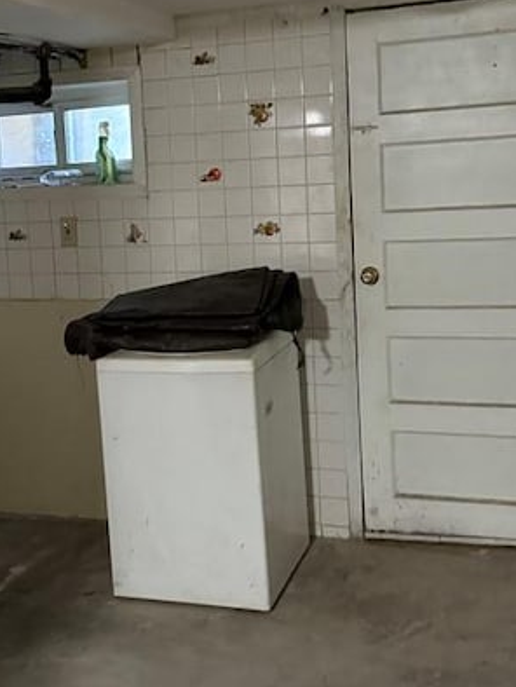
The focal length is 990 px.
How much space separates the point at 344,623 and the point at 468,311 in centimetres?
118

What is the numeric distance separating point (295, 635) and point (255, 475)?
0.50 metres

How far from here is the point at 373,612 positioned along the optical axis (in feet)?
10.8

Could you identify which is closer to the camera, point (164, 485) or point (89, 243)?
point (164, 485)

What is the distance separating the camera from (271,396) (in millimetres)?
3322

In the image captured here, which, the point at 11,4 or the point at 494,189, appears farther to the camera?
the point at 494,189

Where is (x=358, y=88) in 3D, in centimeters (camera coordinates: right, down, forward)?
(36, -93, 356)

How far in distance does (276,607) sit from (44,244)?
1.70 metres

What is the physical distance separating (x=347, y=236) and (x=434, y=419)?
75cm

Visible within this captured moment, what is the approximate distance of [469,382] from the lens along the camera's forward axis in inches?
144

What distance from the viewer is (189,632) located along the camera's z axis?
10.4 ft

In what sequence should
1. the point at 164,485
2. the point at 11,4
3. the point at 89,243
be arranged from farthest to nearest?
1. the point at 89,243
2. the point at 164,485
3. the point at 11,4

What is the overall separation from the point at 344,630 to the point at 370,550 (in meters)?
0.63

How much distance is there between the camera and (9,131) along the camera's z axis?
4.12m

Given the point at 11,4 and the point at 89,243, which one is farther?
the point at 89,243

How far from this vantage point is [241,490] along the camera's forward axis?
321cm

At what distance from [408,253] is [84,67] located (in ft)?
4.84

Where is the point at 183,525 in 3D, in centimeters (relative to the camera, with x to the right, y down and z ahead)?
(-25, 59, 329)

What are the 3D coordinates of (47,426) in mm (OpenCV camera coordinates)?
(-876, 341, 4102)

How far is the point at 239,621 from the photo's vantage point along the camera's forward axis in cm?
324

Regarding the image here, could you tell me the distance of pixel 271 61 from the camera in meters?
3.61

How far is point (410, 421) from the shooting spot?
3755 mm

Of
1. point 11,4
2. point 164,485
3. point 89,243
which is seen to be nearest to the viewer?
point 11,4
